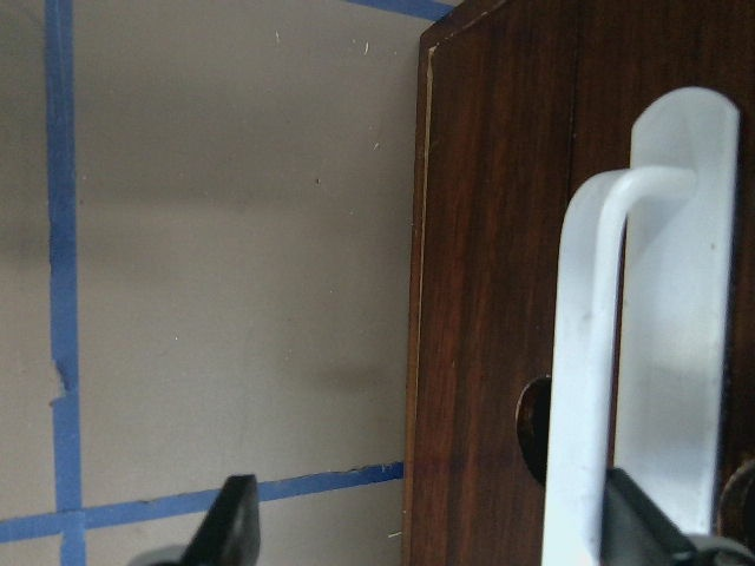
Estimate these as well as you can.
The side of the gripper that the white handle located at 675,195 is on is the right.
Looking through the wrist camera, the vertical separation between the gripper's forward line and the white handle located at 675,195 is 83 millimeters up.
